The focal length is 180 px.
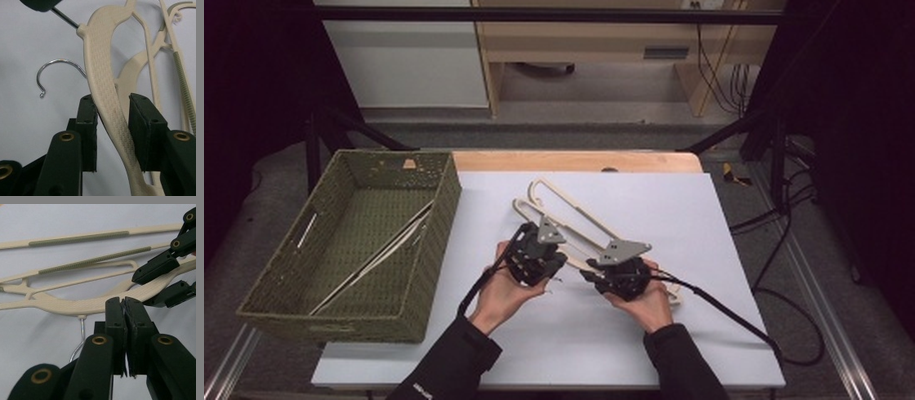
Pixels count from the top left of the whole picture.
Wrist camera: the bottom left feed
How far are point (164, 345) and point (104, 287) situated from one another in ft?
0.551

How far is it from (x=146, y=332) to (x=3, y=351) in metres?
0.188

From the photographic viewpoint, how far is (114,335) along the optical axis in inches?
3.04

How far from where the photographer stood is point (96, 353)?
63mm

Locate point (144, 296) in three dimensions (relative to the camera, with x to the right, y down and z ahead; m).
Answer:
(0.039, -0.004, 0.148)

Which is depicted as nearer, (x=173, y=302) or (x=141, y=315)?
(x=141, y=315)

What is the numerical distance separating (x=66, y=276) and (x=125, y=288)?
81 mm

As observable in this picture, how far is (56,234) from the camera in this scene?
277 mm

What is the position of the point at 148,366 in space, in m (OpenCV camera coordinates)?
(0.022, 0.028, 0.076)

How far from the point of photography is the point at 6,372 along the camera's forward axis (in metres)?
0.194

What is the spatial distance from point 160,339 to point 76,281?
17.6cm

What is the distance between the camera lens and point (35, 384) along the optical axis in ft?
0.177

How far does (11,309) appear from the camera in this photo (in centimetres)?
22.7

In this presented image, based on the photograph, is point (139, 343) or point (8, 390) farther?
point (8, 390)

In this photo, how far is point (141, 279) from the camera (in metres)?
0.164

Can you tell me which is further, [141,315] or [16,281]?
[16,281]

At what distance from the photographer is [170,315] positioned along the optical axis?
0.674ft
